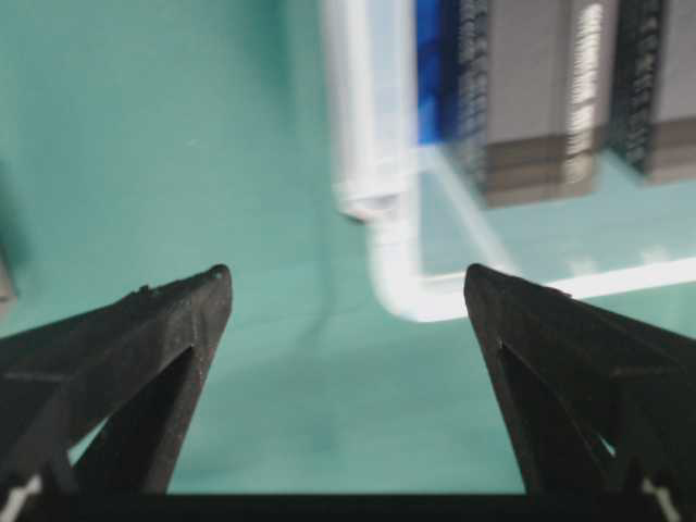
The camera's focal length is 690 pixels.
Give me the range from the camera to the surface at column 222, row 371.
=> 18.9 inches
Who's farther from the camera here, the surface at column 124, row 347 or the surface at column 448, row 209?
=> the surface at column 448, row 209
The surface at column 448, row 209 to the surface at column 406, row 239, how far?
=> 3.2 inches
How far does the camera sit from the surface at column 487, row 335?
=> 5.8 inches
How far apart, point to point, are the surface at column 124, row 347 and the surface at column 222, row 371?
=> 15.0 inches
Does the surface at column 406, row 239 appear closer to the camera than the surface at column 36, row 176 in this picture? (yes/no)
=> yes
